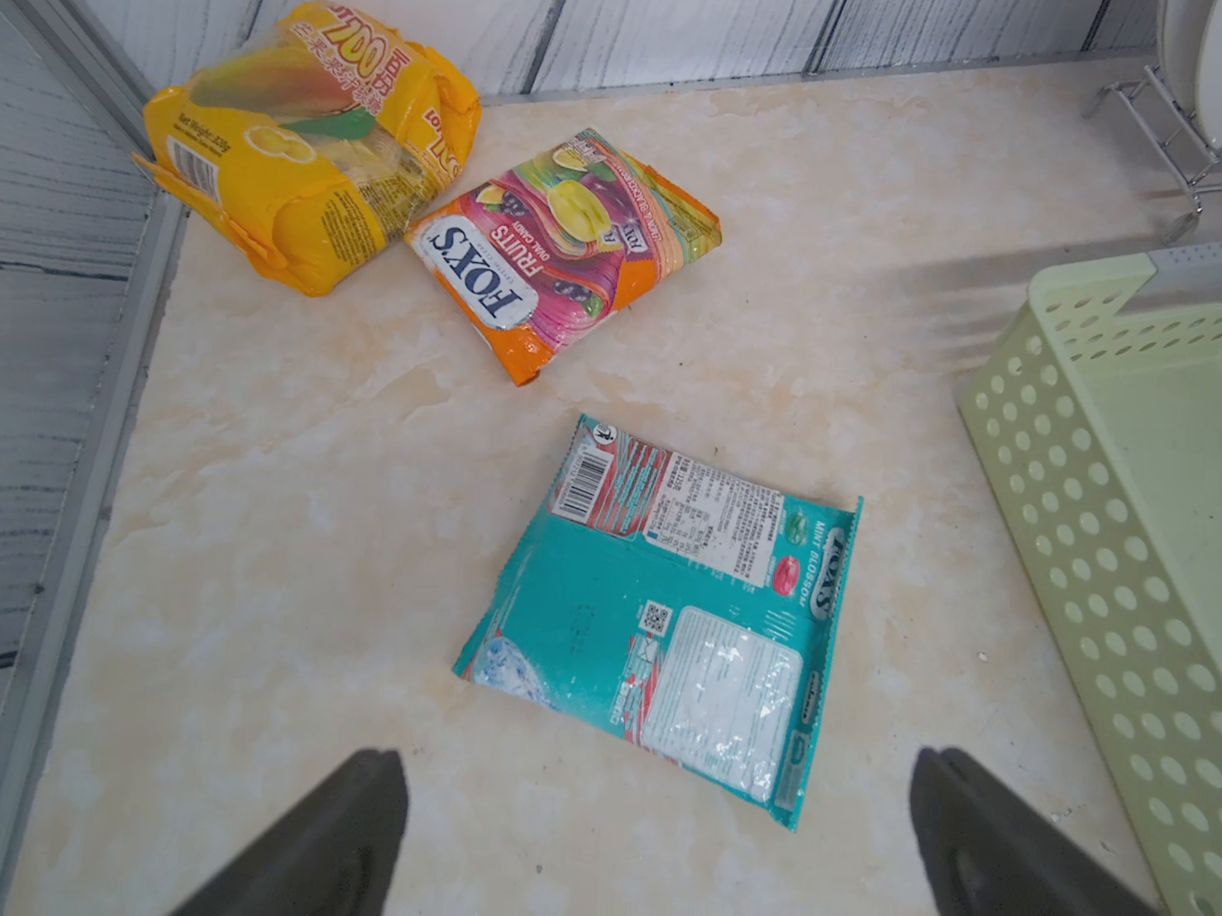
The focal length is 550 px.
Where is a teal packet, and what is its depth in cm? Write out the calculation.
Pixel: (658, 624)
Edges: (525, 532), (828, 673)
Size in the image = √((828 − 525)² + (673 − 532)²) = 334 px
Real size ≈ 15.1 cm
Depth = focal length × real size ÷ size in the image = 550 × 15.1 ÷ 334 = 24.9 cm
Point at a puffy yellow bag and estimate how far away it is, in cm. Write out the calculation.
Pixel: (311, 139)
Edges: (218, 229), (399, 35)
Size in the image = √((399 − 218)² + (229 − 35)²) = 265 px
Real size ≈ 15.6 cm
Depth = focal length × real size ÷ size in the image = 550 × 15.6 ÷ 265 = 32.4 cm
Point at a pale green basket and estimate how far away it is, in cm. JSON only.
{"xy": [1198, 442], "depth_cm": 28.7}
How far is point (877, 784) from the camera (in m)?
0.244
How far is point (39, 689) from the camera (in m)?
0.275
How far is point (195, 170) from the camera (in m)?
0.304
